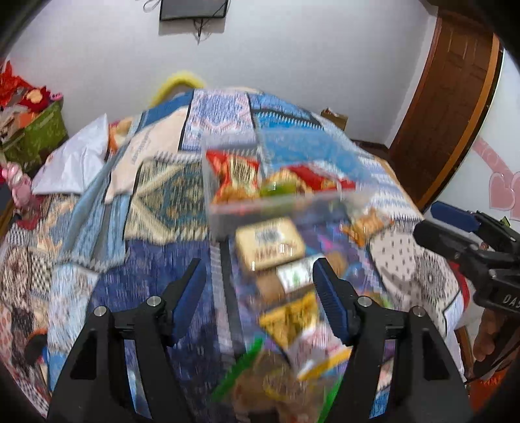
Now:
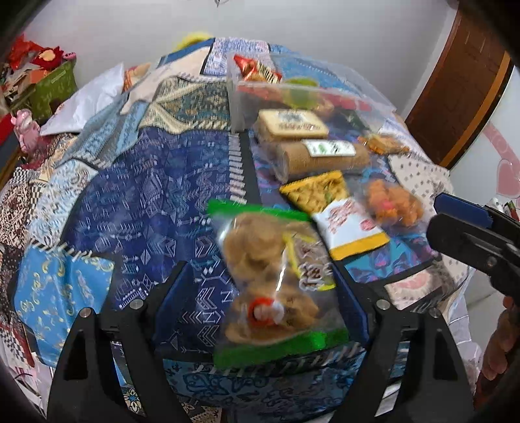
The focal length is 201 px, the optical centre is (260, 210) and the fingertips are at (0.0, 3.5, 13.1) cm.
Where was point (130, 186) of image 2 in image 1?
[130, 307]
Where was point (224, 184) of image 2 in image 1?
[211, 315]
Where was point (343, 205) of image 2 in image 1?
[310, 335]
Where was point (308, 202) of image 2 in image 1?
[281, 336]
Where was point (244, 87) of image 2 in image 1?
[218, 213]
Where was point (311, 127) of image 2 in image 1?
[287, 248]
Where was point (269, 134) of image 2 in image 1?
[246, 268]
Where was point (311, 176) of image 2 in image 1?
[286, 305]
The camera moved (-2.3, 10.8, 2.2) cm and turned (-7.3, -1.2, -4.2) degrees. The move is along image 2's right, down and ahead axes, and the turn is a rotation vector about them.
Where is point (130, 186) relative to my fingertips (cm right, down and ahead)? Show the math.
In image 1: (130, 307)
Lens distortion: too large to triangulate
Depth ≈ 18.1 cm
Right of the camera ≈ -14.0 cm
Down from the camera ≈ -2.5 cm
From the fingertips = (right, down, depth) − fingertips = (-14.0, -2.5, 18.1) − (0.0, 3.5, 13.1) = (-14.0, -6.0, 5.0) cm
If I closed now, would that point be between the fingertips? no
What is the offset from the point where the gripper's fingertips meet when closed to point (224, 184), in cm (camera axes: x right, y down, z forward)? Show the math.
In image 1: (211, 315)
Lens distortion: too large to triangulate
Depth ≈ 18.0 cm
Right of the camera = (x − centre x) × depth ÷ focal length = (224 − 260) × 18.0 ÷ 201 = -3.2 cm
Down from the camera = (y − centre y) × depth ÷ focal length = (184 − 210) × 18.0 ÷ 201 = -2.3 cm
From the fingertips = (right, down, depth) − fingertips = (-3.2, -2.3, 18.0) − (0.0, 3.5, 13.1) = (-3.2, -5.8, 4.9) cm
If I closed now, would that point be between the fingertips? no
